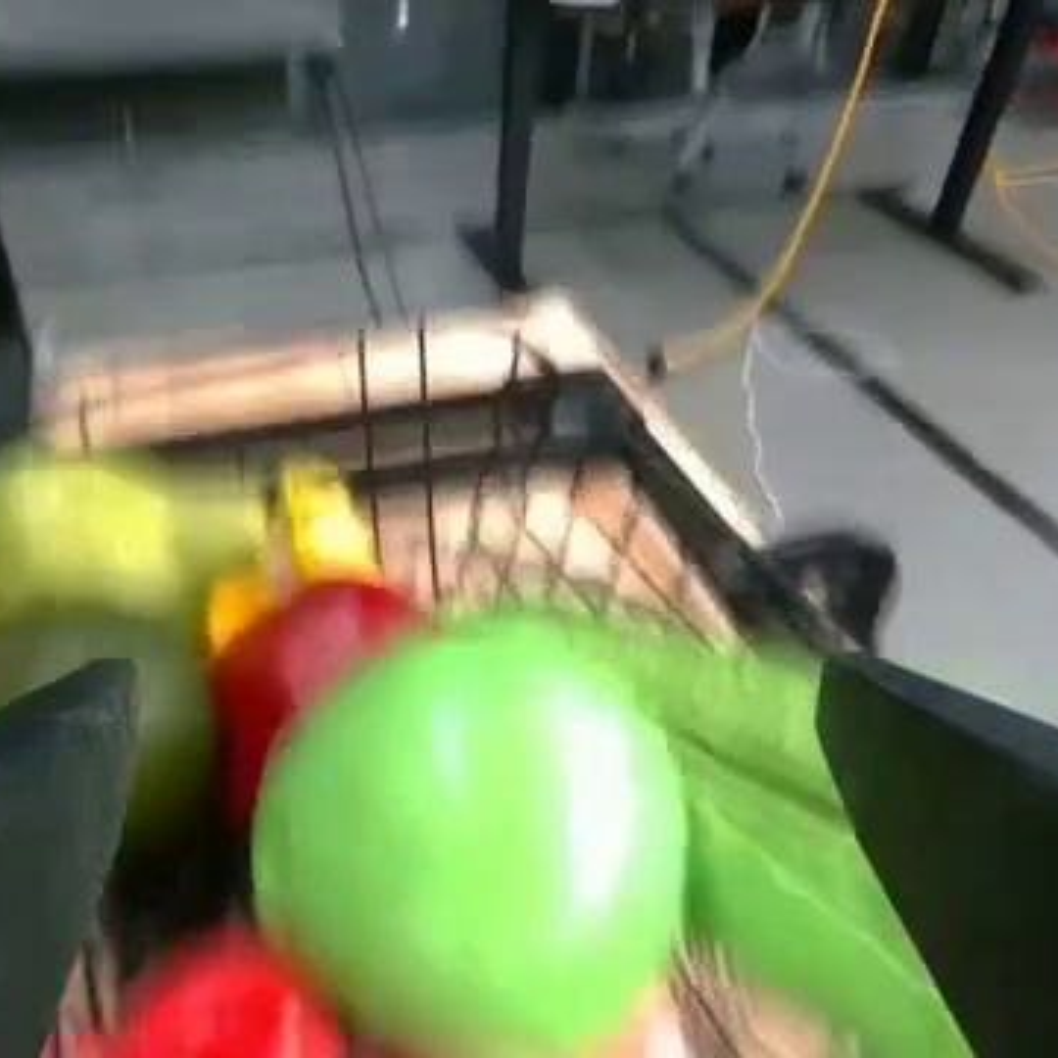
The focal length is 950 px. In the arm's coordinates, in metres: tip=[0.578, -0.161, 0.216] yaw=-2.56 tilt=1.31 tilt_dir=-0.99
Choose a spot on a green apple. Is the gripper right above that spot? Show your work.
Green apple: pixel (468, 830)
Where the gripper would land: (476, 970)
Error right in the image: about -0.001 m
Error up in the image: about 0.015 m
Image right, in the arm's axes = (cos(yaw), sin(yaw)) = (cos(-2.56), sin(-2.56)) = (-0.836, -0.549)
Image up, in the arm's axes = (-sin(yaw), cos(yaw)) = (0.549, -0.836)
Move = error right * image right + error up * image up = -0.001 * (-0.836, -0.549) + 0.015 * (0.549, -0.836) = (0.009, -0.012) m
New position = tip + move = (0.578, -0.161) + (0.009, -0.012) = (0.587, -0.173) m
Length of the move = sqrt(0.009^2 + (-0.012)^2) = 0.015 m
Lined up (within 0.02 m)? 0.015 < 0.02, so yes
